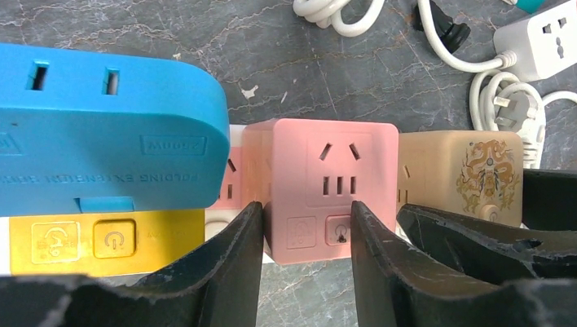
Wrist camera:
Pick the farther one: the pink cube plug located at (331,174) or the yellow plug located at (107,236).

the pink cube plug

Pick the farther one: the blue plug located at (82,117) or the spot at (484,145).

the spot at (484,145)

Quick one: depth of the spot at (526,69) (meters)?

approximately 0.265 m

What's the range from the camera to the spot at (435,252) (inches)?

approximately 6.3 in

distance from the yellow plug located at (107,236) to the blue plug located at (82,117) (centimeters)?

approximately 6.0 cm

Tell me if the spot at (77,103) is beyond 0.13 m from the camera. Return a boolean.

false

